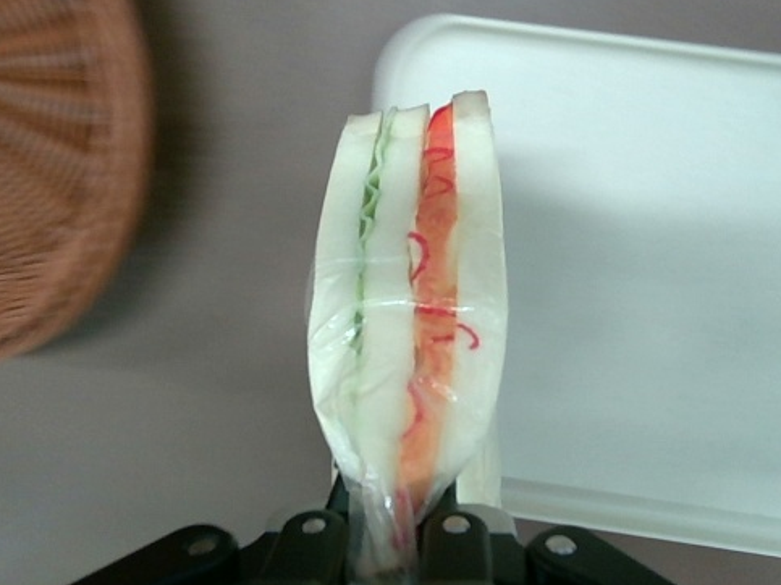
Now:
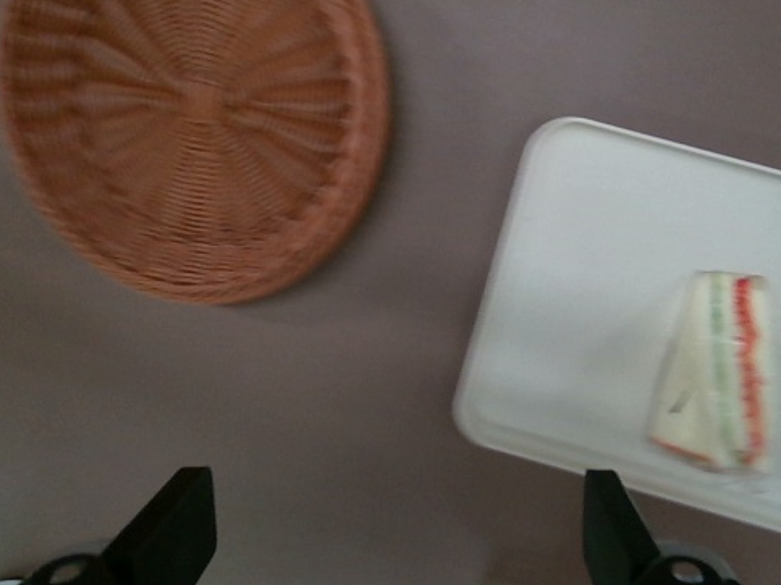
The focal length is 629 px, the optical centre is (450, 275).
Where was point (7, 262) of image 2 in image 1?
out of view
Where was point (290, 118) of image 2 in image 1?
[29, 80]
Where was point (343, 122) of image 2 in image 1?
[101, 76]
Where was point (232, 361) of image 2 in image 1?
[53, 425]
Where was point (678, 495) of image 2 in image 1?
[672, 526]
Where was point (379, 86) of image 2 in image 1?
[110, 6]
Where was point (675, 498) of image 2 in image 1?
[669, 530]
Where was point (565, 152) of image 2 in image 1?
[442, 73]
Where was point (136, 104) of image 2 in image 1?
out of view
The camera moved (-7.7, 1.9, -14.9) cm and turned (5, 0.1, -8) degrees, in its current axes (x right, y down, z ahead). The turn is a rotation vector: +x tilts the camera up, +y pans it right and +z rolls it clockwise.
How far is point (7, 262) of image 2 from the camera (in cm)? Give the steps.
Match in image 1: out of view, so can't triangulate
Depth by eye ~ 53.9 cm
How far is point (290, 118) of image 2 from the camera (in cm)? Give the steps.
Match in image 1: (29, 80)
Lens distortion: small
Corrected for the turn = (29, 80) rotated by (-5, -0.1, 8) degrees = (65, 84)
Parallax in x = 65 - 290 = -225 px
Pixels from centre = 65 - 450 = -385 px
Depth = (focal length * move right - pixels from centre * move ahead) / parallax = (629 * (-7.7) - (-385) * (-14.9)) / (-225) = (-4843.3 - 5736.5) / (-225) = -10579.8 / (-225) = 47.0 cm
